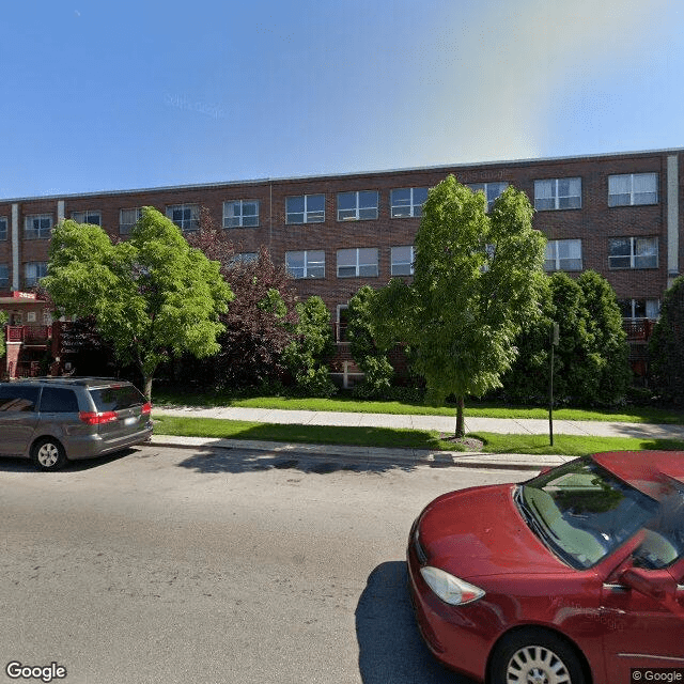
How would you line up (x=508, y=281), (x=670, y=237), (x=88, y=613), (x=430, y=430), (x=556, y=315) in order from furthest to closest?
1. (x=670, y=237)
2. (x=556, y=315)
3. (x=430, y=430)
4. (x=508, y=281)
5. (x=88, y=613)

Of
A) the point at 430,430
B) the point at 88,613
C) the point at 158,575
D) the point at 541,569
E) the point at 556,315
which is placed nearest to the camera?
the point at 541,569

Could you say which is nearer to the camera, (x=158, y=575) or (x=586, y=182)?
(x=158, y=575)

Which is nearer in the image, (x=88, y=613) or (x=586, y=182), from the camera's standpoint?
(x=88, y=613)

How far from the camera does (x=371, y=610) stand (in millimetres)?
3379

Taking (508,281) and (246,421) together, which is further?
(246,421)

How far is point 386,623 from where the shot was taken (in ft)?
10.6

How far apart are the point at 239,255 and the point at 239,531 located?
70.0 ft

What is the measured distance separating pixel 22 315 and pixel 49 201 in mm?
7548

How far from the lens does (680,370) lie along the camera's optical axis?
13.5 metres

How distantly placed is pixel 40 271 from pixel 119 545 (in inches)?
1143

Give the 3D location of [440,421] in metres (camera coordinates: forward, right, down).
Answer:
(11.72, 2.78, 2.24)

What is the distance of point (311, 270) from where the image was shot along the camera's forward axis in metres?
23.6

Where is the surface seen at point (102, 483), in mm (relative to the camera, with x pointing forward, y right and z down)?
(6570, -3780, 2231)

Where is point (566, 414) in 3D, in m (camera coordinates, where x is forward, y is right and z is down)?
(12.52, 6.76, 2.17)

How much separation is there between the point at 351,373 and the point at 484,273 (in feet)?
29.3

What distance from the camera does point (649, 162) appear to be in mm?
20469

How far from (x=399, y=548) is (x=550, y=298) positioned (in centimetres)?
1179

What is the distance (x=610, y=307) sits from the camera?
14438mm

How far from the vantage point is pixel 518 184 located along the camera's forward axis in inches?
844

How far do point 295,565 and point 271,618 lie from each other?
818mm

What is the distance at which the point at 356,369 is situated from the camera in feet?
56.7

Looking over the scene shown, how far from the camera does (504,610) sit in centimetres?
243
